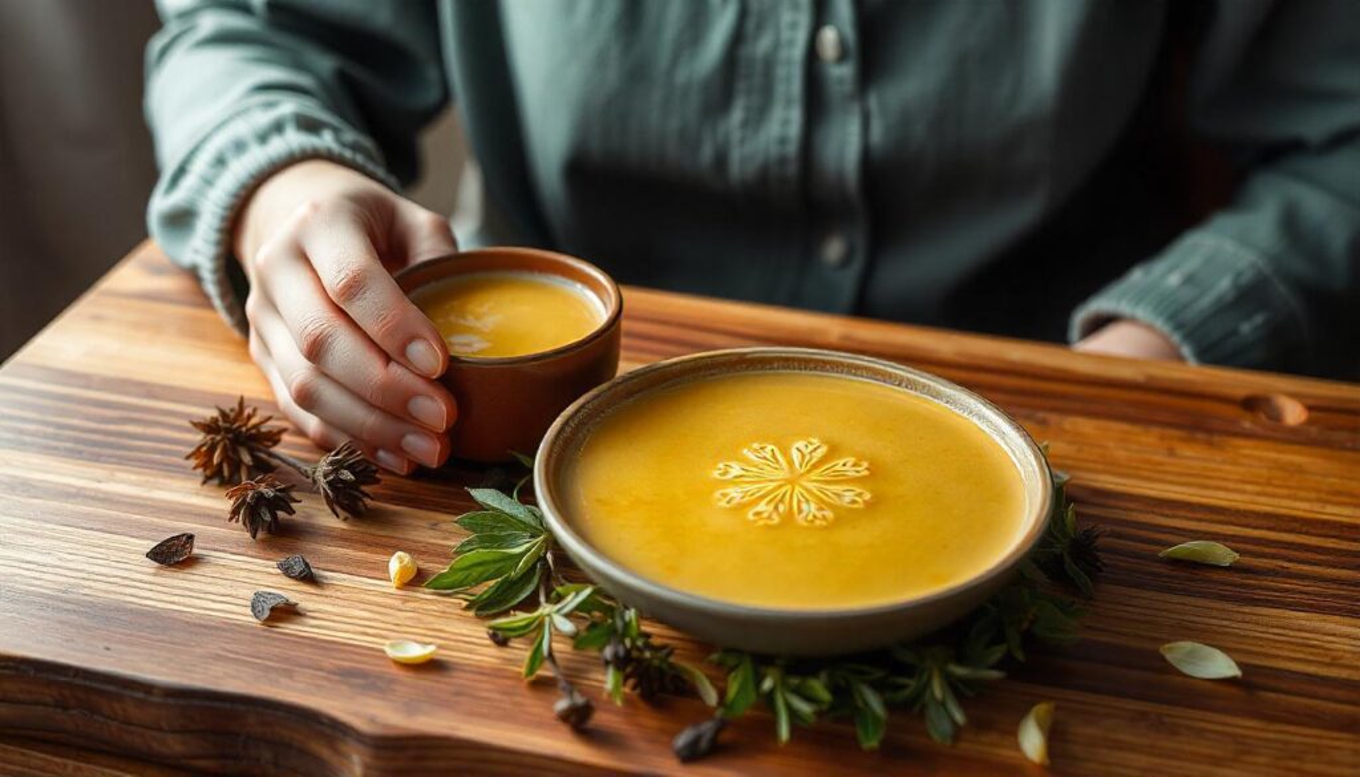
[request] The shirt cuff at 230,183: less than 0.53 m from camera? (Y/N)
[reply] N
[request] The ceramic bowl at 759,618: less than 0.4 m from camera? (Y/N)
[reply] N
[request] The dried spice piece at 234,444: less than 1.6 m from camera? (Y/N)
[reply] Y
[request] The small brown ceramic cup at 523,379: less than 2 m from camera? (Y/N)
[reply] Y
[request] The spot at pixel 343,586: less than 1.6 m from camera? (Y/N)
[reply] Y
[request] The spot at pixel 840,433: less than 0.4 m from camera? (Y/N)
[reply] N
